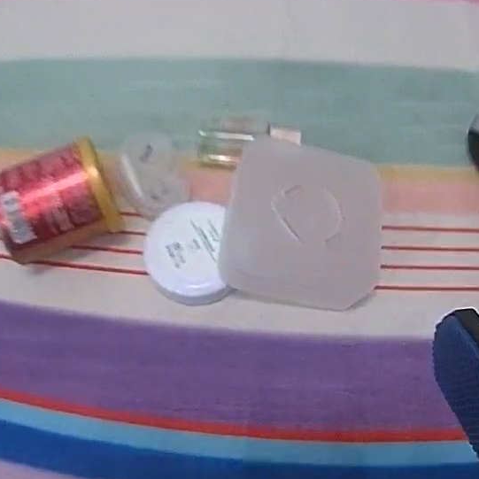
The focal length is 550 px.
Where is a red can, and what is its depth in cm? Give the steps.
Location: (54, 198)
Edge pixels: (35, 157), (68, 245)
Span in pixels = sqrt((68 - 35)^2 + (245 - 157)^2) = 94 px
Real span ≈ 5.0 cm
Depth = focal length * real span / span in pixels = 550 * 5.0 / 94 = 29.3 cm
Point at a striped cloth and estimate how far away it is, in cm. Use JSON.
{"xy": [246, 422], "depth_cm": 24.8}
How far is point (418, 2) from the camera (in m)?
0.403
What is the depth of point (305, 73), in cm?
37.3
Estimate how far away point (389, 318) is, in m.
0.270
